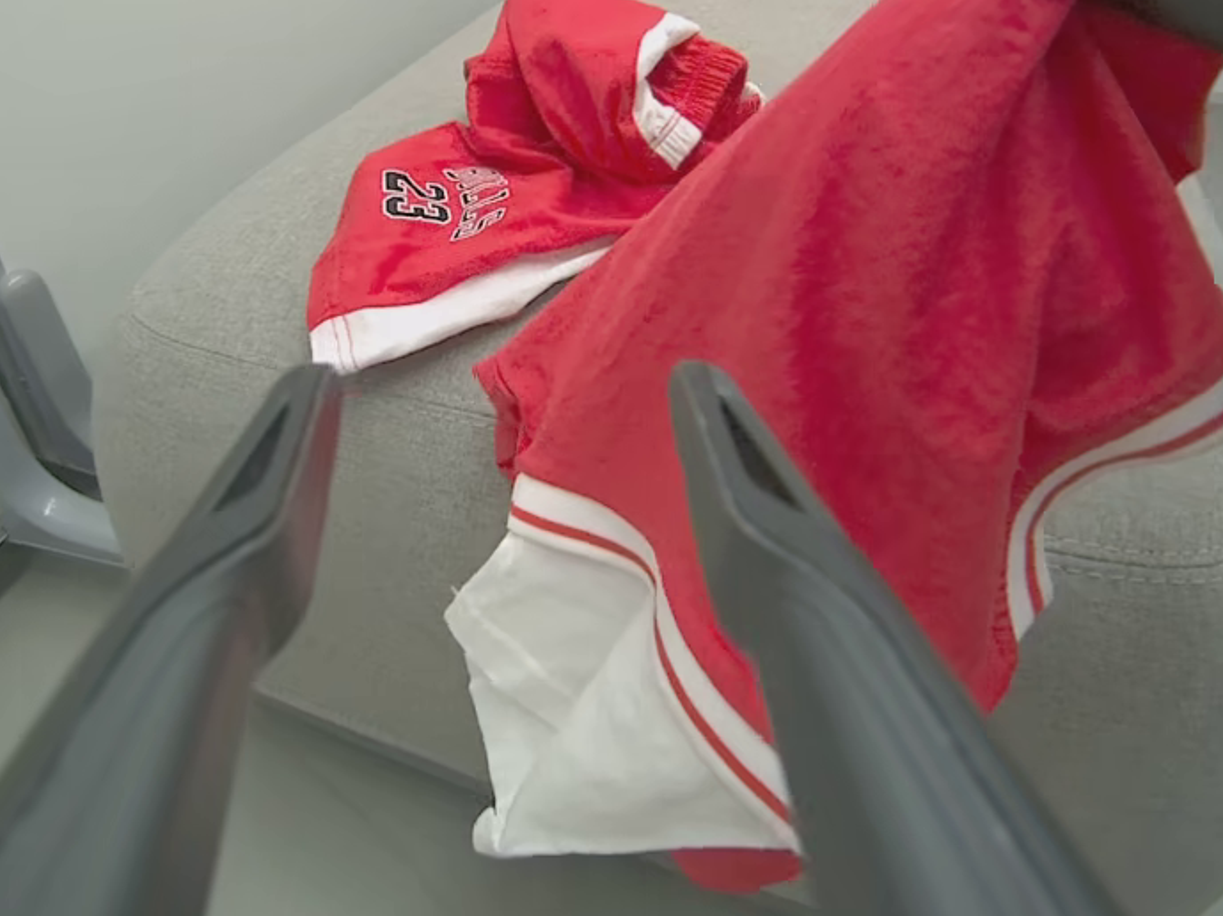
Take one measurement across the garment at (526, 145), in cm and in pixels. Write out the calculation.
Real span ≈ 21.7 cm
Edges: (312, 348), (668, 12)
Span in the image = sqrt((668 - 312)^2 + (348 - 12)^2) = 490 px
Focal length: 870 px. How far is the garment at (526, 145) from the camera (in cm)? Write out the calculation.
Distance = focal length * real span / span in the image = 870 * 21.7 / 490 = 38.5 cm
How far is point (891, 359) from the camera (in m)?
0.18
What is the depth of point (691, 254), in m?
0.21
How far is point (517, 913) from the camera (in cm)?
49.5
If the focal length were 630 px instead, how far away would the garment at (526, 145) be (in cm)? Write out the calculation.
Distance = focal length * real span / span in the image = 630 * 21.7 / 490 = 27.9 cm
